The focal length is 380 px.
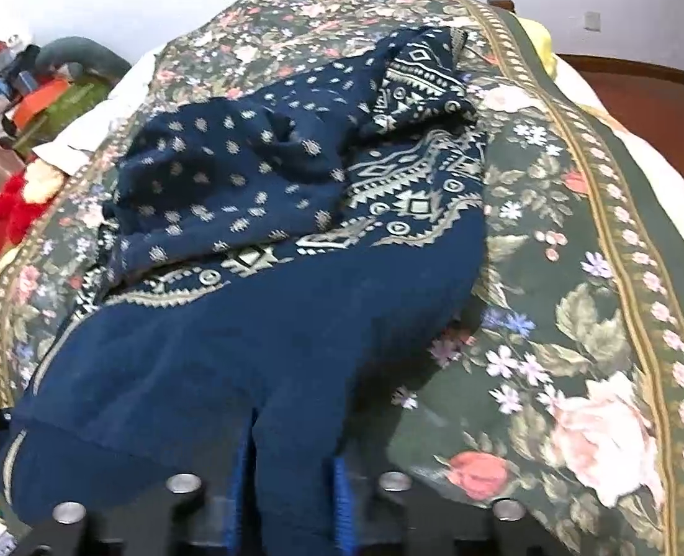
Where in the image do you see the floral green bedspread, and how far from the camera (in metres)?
[592,262], 0.174 metres

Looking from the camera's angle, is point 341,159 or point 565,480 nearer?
point 565,480

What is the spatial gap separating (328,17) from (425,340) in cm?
72.9

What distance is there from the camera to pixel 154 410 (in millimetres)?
135

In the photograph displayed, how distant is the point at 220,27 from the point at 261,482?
3.002ft

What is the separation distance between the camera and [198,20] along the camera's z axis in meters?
1.331

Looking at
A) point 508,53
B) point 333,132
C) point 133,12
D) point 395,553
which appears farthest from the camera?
point 133,12

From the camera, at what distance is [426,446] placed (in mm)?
131

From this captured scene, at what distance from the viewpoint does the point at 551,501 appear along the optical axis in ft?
0.352

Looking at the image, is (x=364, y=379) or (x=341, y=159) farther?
(x=341, y=159)

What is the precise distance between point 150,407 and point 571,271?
0.210 meters

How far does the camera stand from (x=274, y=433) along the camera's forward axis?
10.3 centimetres

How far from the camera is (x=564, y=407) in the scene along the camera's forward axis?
13.0 cm

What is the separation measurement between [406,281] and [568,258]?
3.90 inches

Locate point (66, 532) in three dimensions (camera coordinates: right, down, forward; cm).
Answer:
(-5.3, 5.0, 4.8)

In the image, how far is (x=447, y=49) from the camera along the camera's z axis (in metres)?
0.305

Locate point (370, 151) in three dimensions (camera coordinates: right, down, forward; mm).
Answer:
(24, -98, 286)

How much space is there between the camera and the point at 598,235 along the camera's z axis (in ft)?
0.601
